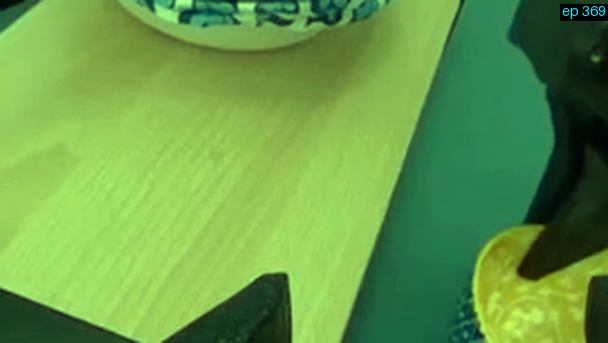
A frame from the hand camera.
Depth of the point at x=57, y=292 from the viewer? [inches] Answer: 10.5
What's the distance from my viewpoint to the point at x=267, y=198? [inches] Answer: 12.5
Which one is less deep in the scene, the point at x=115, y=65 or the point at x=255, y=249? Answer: point at x=255, y=249
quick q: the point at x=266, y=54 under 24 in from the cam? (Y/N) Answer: Y
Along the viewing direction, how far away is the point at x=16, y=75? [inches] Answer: 13.4
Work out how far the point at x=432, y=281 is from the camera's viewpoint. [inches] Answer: 14.6
